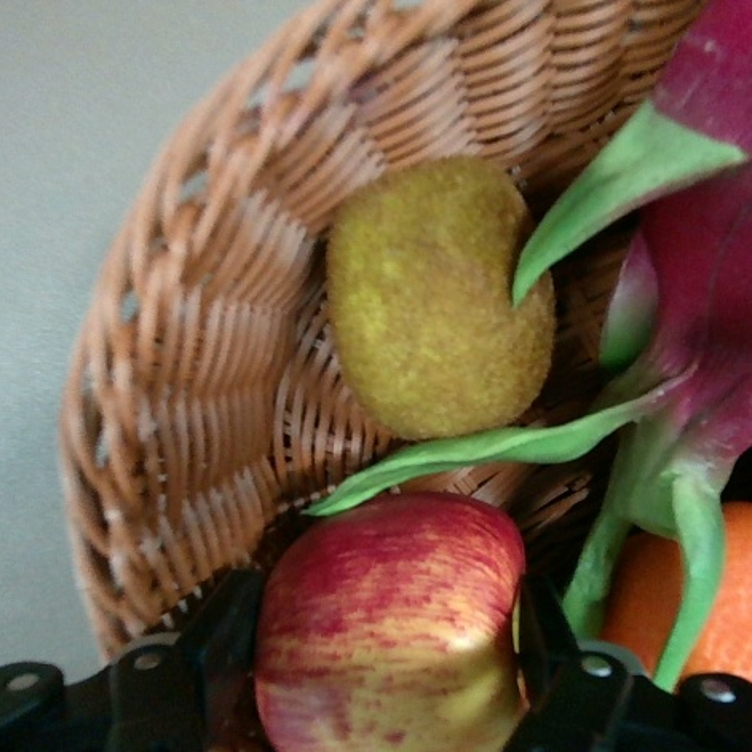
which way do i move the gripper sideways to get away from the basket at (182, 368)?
right

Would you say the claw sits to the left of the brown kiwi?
yes

